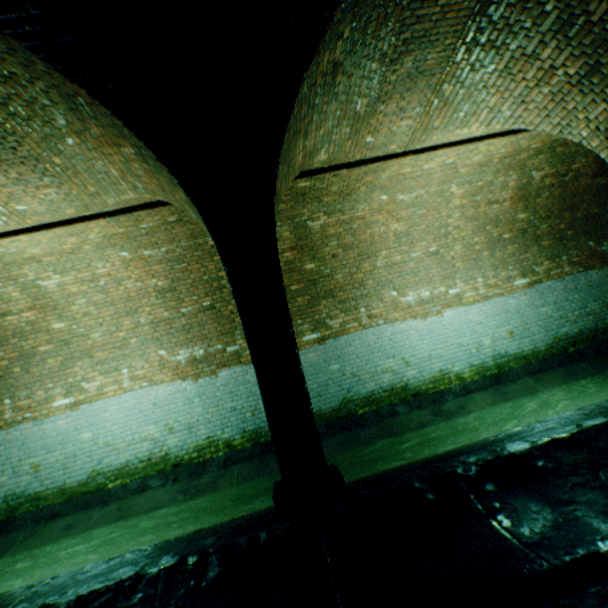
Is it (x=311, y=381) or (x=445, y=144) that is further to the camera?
(x=311, y=381)

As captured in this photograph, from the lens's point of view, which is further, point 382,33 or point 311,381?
point 311,381

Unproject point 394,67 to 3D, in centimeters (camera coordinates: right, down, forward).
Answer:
(110, -283, 500)

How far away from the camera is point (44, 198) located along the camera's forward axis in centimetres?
592

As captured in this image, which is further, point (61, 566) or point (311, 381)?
point (311, 381)

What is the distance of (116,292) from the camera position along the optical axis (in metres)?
8.41

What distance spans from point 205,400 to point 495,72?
744 centimetres

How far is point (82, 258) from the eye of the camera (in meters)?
7.75

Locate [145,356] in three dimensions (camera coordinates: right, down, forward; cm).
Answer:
(-317, 106, 877)

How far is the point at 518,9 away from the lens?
4.37 meters

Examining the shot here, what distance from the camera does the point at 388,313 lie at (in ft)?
30.2

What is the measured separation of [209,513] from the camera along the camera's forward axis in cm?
695

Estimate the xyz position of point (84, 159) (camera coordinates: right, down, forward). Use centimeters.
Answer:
(-254, -167, 508)

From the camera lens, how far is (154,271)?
27.3 ft

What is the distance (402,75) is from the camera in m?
5.17

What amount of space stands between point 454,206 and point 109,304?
7.34m

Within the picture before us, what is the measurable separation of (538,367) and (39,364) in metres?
10.3

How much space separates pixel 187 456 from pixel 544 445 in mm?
6749

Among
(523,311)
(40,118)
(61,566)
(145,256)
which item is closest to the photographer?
(40,118)

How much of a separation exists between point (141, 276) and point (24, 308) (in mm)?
2160

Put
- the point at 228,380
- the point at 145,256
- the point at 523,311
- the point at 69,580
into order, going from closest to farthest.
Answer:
the point at 69,580, the point at 145,256, the point at 228,380, the point at 523,311

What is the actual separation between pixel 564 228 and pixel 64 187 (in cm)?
1007

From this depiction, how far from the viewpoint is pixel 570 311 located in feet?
30.9
